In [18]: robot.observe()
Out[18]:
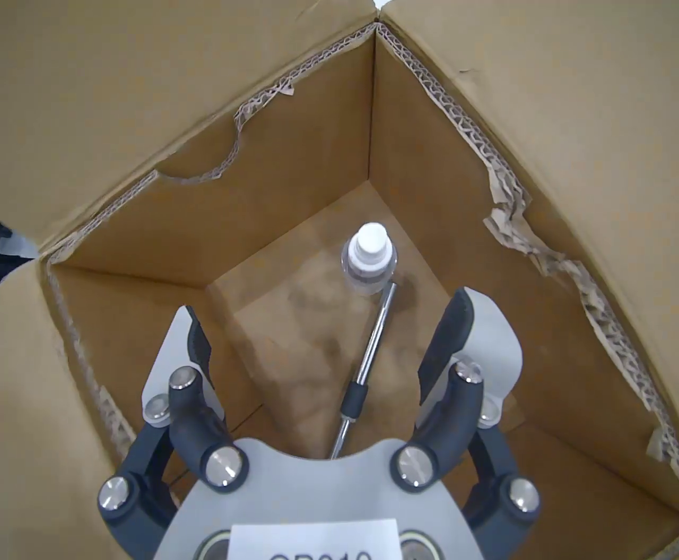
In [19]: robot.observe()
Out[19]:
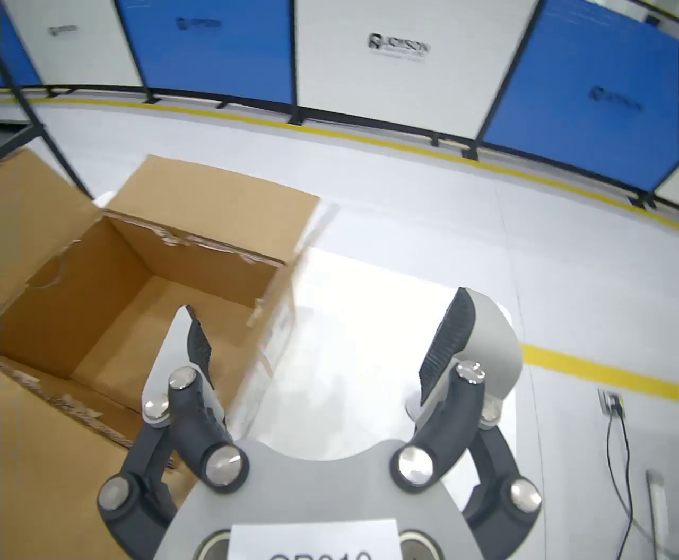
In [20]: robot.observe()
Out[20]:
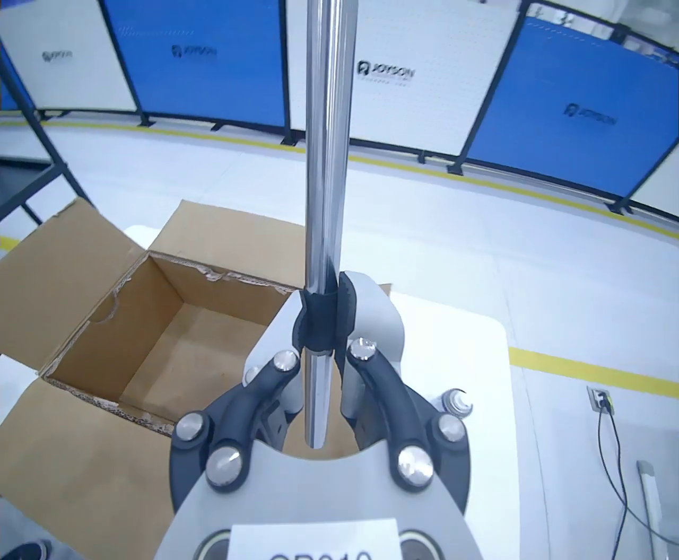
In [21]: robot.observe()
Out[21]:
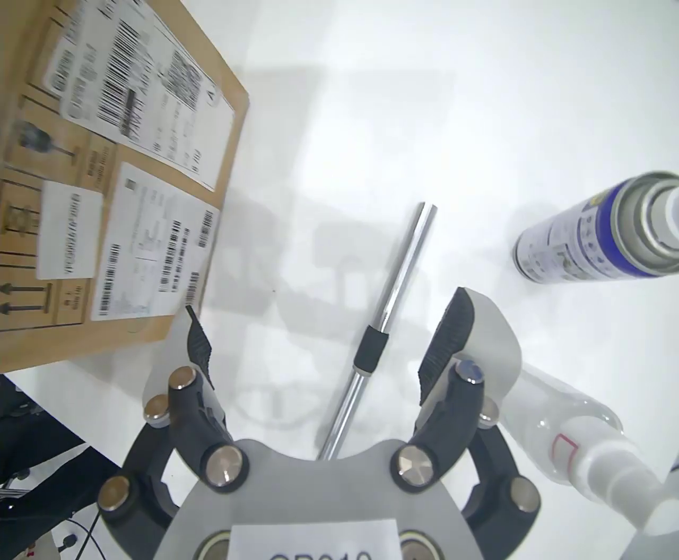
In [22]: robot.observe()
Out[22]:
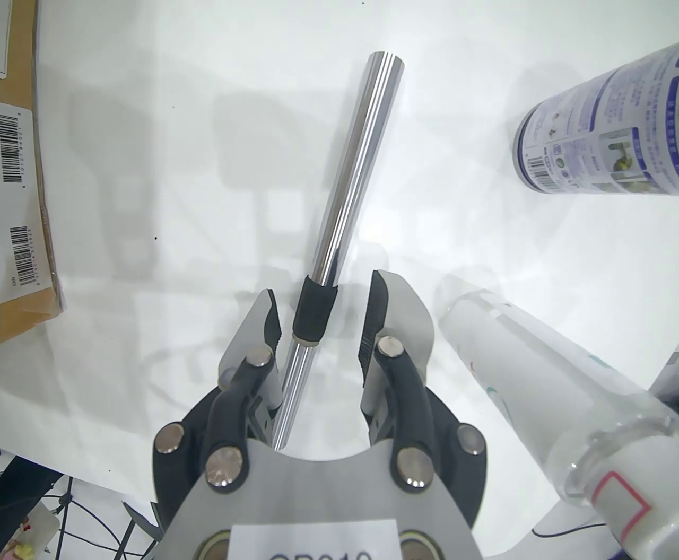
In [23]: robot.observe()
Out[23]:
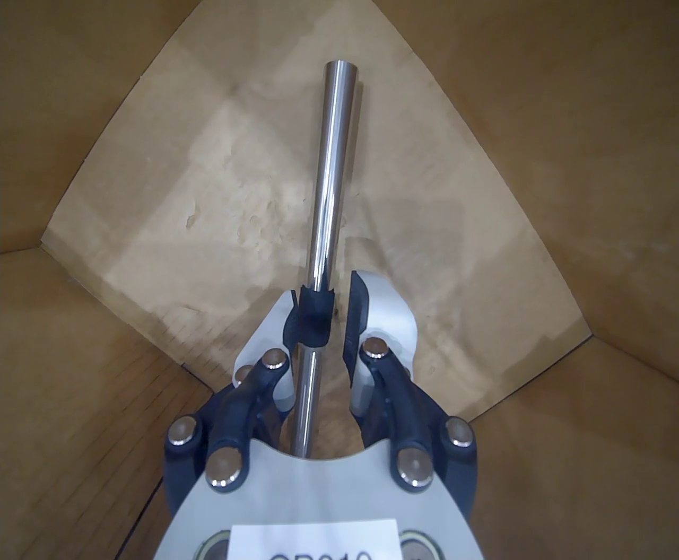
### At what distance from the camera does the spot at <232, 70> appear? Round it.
5 inches

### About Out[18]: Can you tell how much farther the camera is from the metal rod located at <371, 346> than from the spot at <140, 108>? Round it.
5 inches

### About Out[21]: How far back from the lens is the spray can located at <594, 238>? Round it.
4 inches

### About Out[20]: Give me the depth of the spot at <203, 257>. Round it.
16 inches

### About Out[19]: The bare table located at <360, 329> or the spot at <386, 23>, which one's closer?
the bare table located at <360, 329>

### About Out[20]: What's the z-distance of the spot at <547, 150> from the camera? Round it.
74 inches

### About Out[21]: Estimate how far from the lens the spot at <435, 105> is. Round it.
8 inches

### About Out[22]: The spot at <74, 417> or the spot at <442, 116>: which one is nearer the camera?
the spot at <442, 116>

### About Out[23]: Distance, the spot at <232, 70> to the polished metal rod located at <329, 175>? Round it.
3 inches

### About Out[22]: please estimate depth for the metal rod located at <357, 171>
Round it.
5 inches

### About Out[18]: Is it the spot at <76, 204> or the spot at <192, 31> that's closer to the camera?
the spot at <192, 31>

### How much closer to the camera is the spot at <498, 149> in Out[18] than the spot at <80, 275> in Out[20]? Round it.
9 inches

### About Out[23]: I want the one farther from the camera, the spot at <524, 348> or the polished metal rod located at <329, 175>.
the spot at <524, 348>

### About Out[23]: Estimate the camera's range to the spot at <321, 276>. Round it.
5 inches

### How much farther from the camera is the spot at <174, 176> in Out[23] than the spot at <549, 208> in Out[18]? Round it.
1 inch

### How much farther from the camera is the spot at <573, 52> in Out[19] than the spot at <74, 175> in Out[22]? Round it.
48 inches

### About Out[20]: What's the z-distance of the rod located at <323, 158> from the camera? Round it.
4 inches

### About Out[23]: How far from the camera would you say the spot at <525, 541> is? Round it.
5 inches

